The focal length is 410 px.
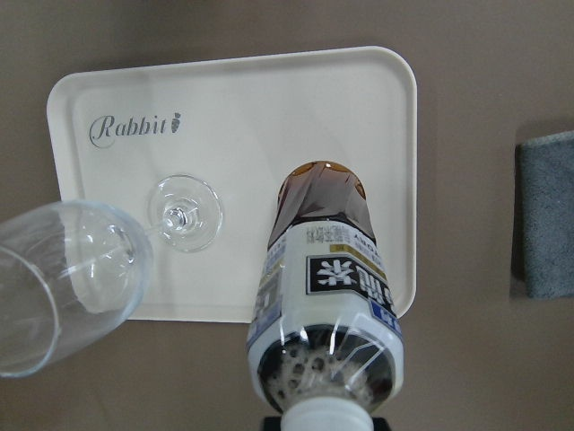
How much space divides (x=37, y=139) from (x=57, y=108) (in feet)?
0.128

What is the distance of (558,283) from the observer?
0.309 meters

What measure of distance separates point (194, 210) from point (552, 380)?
0.334 metres

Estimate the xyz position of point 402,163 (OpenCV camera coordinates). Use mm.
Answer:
(89, -39, 324)

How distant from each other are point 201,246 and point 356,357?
262 millimetres

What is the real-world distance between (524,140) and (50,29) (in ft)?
1.285

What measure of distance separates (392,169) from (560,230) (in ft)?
0.433

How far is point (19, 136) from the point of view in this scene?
37.6 cm

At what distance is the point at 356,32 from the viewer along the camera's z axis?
12.23 inches

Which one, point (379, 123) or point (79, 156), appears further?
point (79, 156)

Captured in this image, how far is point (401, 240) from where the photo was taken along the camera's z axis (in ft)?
1.104

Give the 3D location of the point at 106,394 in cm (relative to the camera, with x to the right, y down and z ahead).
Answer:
(-18.6, 18.4, 42.3)

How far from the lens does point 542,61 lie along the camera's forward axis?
11.58 inches

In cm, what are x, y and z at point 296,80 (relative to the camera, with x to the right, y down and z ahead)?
(0.6, -10.4, 32.4)

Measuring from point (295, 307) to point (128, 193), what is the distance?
0.276m

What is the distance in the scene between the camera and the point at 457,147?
1.037 feet

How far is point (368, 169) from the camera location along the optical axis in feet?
1.081

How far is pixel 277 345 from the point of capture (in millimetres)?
133

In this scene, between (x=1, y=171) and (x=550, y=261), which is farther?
(x=1, y=171)

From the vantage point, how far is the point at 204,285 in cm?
37.6

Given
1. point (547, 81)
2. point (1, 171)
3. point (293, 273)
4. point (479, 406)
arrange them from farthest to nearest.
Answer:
point (1, 171), point (479, 406), point (547, 81), point (293, 273)

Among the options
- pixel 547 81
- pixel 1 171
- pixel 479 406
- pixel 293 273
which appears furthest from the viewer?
pixel 1 171
